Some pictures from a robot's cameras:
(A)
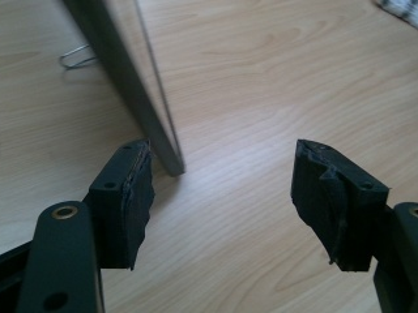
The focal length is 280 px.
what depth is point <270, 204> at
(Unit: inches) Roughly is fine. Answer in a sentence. The camera sees point <270, 204> at a depth of 9 in.
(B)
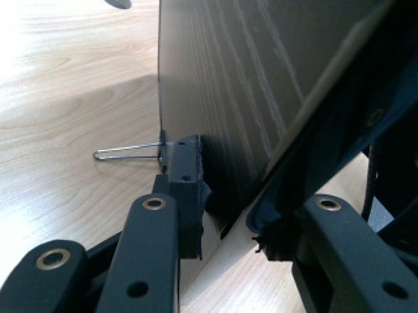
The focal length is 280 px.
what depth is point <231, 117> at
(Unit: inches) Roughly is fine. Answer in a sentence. The range from the camera to point <231, 117> is 3 in.
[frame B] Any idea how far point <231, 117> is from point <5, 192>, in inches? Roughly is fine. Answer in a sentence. A straight line from point <231, 117> to point <5, 192> would be 9 in long.
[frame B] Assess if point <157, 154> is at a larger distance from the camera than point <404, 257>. yes
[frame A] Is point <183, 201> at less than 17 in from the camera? yes
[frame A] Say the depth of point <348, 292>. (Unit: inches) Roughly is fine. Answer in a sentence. Along the camera's viewing axis, point <348, 292> is 9 in out.
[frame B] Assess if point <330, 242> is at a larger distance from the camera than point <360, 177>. no
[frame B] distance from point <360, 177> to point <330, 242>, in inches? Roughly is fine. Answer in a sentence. Point <360, 177> and point <330, 242> are 20 in apart.
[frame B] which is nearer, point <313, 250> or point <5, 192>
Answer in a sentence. Of point <313, 250> and point <5, 192>, nearest the camera position is point <313, 250>.
